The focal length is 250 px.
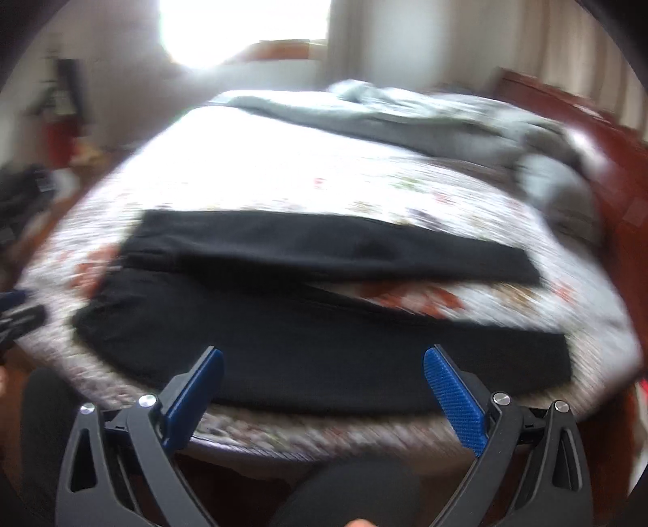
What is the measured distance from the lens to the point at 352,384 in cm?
28.9

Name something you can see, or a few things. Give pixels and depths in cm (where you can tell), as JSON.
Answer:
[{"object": "rumpled grey duvet", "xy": [432, 117], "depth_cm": 72.3}, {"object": "dark wooden headboard", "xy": [575, 118]}, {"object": "quilted bed", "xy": [284, 178], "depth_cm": 64.8}, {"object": "pants", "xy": [324, 349], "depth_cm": 32.0}]

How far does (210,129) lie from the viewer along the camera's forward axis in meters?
1.043

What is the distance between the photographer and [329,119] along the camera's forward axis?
958 millimetres

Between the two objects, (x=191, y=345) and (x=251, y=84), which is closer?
(x=191, y=345)

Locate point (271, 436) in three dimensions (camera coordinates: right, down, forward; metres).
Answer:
(-0.062, 0.193, 0.248)

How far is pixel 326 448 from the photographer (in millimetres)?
242

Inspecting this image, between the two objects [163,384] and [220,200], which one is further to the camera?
[220,200]

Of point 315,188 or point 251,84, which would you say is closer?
point 315,188

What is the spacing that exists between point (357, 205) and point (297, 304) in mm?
310

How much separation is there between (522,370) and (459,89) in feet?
6.851

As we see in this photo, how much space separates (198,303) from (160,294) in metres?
0.071

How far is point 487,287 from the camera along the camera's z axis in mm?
395

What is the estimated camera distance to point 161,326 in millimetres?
311

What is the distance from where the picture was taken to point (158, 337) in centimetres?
29.9

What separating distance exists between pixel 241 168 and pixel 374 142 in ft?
1.807

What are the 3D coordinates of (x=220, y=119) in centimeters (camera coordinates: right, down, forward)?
(-58.7, -88.7, 112.5)

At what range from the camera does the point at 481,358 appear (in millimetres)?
308
